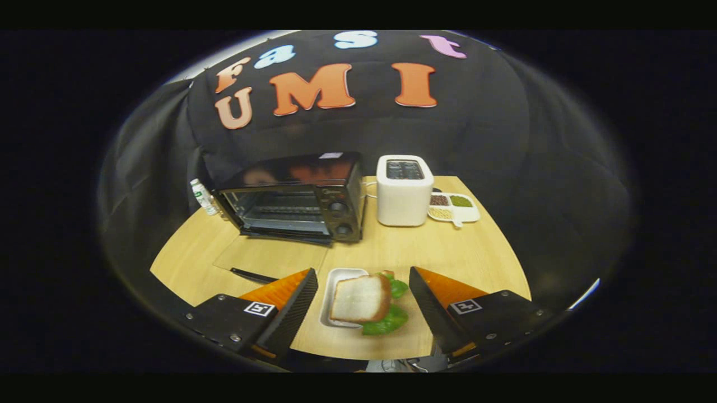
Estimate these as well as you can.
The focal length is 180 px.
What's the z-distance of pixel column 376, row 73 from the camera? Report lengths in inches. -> 19.4 in.
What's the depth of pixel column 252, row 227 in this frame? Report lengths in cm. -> 43.8 cm.
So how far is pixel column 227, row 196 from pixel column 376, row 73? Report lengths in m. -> 0.672 m.
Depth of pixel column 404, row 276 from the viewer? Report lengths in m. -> 0.314 m.
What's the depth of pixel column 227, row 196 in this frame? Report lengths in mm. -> 371 mm.
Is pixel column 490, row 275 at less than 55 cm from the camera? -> Yes.
